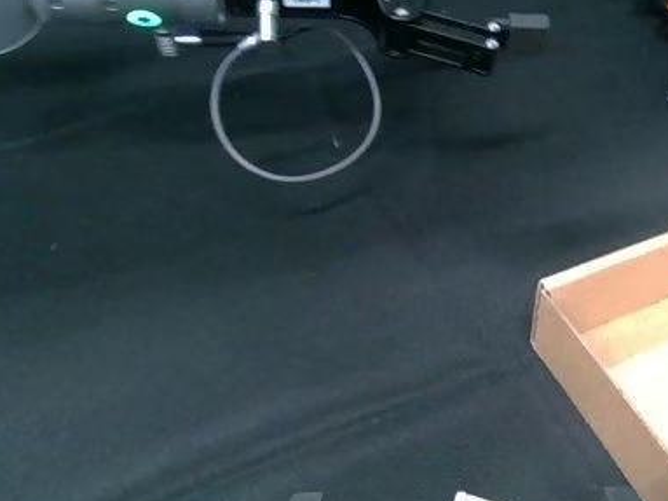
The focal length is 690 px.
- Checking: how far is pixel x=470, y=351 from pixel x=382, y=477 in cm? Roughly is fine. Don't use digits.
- Seven centimetres
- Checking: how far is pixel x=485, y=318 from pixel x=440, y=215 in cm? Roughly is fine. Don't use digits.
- Seven centimetres
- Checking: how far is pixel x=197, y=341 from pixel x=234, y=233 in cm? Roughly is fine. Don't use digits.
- Seven centimetres
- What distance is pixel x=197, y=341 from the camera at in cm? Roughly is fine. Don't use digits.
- Thirty-two centimetres
